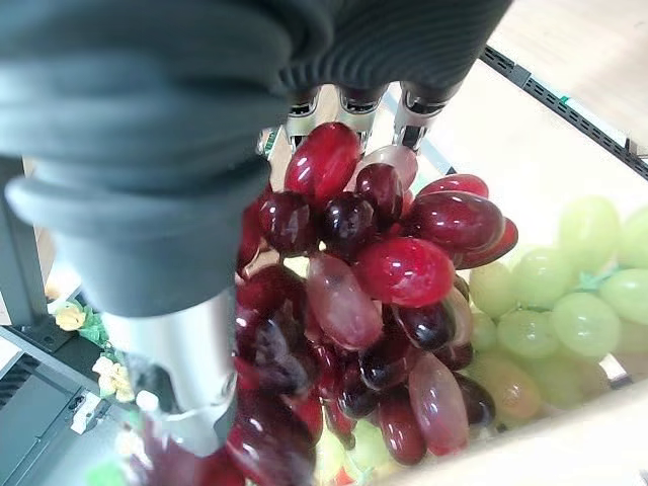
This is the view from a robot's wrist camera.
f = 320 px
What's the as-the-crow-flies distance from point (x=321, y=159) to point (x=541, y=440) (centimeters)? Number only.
12.2
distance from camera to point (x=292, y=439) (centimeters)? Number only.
9.2
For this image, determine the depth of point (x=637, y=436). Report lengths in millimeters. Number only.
101
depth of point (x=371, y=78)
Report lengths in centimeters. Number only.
7.3
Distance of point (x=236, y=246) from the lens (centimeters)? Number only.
6.2
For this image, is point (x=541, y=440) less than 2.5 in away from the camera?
No
